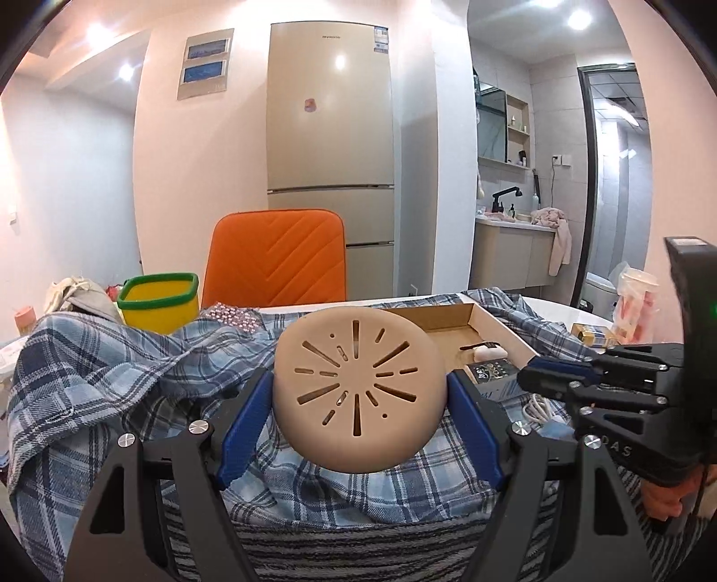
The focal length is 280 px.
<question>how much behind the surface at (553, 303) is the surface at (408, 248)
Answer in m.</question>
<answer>1.09</answer>
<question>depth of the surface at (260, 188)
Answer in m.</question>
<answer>1.41</answer>
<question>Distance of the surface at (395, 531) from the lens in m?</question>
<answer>0.12</answer>
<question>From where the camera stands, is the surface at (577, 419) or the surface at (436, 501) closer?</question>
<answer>surface at (577, 419)</answer>
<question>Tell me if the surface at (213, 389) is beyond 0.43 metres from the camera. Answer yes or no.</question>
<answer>no</answer>
